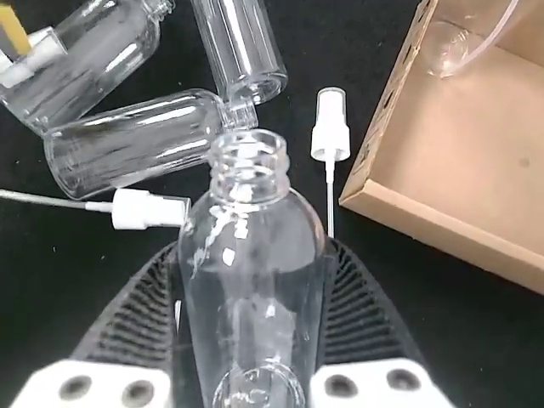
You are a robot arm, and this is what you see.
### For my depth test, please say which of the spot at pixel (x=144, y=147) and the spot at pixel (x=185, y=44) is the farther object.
spot at pixel (x=185, y=44)

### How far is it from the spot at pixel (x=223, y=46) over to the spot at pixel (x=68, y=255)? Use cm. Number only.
14.9

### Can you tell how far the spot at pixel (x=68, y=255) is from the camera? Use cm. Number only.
22.4

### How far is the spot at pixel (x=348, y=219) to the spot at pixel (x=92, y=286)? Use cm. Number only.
15.7

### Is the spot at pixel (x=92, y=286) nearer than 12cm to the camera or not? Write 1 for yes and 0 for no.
0

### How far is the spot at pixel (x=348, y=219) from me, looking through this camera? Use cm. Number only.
24.1

